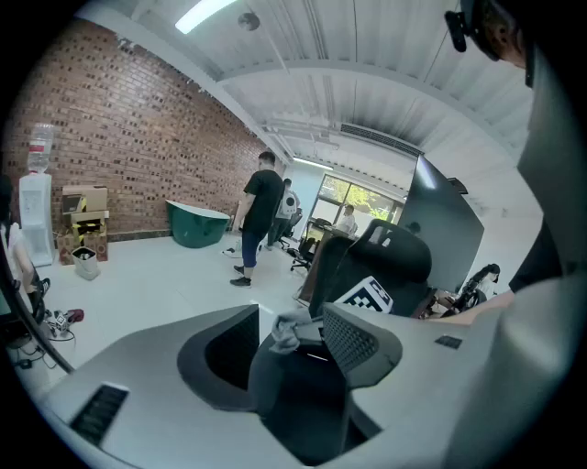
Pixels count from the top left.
How far does the chair at (389, 260) lie from the point of view of this shot?
41 centimetres
The surface at (228, 185): less than 100 centimetres from camera? Reply YES or NO.
NO
